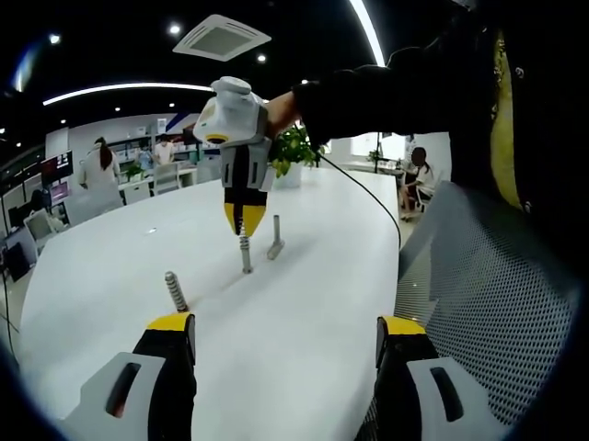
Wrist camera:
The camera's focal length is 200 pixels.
### Next, the distance between the spot at [347, 335] and the spot at [235, 130].
a: 5.3 centimetres
b: 25.2 centimetres
c: 11.6 centimetres
d: 2.4 centimetres
b

### Checking: how far is the spot at [235, 130] from my camera right now?
a: 34.1 centimetres
b: 18.3 centimetres
b

### What's the camera depth reading for the spot at [351, 252]?
a: 74.6 centimetres
b: 35.2 centimetres
b

